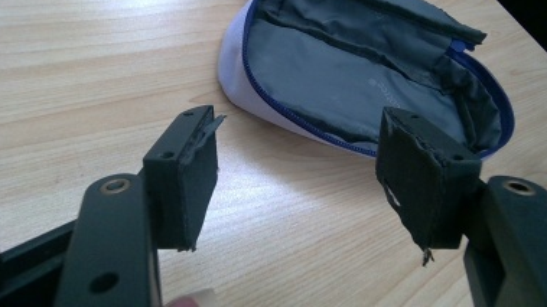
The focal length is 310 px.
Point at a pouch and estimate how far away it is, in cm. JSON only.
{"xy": [341, 49], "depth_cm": 26.9}
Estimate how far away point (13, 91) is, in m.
0.171
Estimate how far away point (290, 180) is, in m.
0.200
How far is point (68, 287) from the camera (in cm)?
4.8
